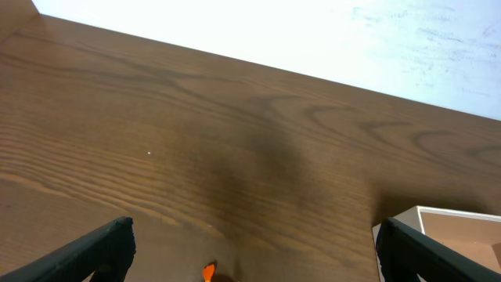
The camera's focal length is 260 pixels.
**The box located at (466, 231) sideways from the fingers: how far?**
281 millimetres right

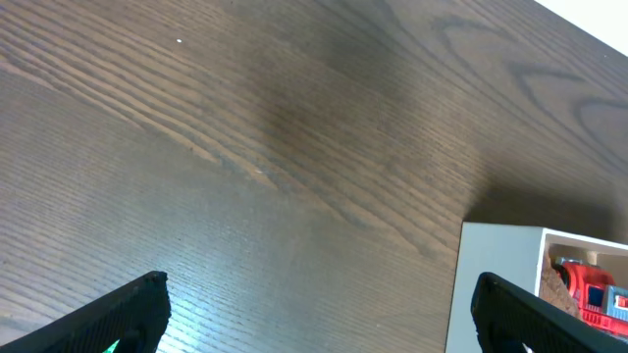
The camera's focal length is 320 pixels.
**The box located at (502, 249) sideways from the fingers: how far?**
167 millimetres right

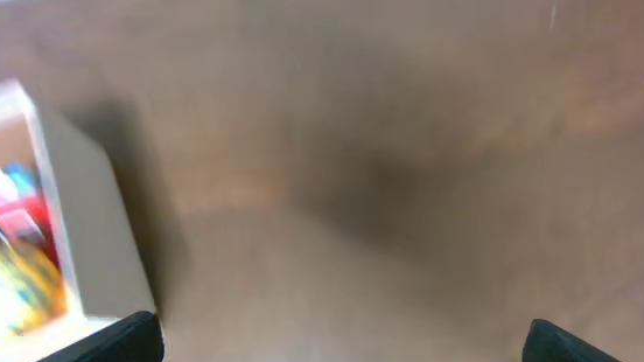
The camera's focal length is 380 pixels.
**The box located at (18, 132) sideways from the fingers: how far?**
249 millimetres left

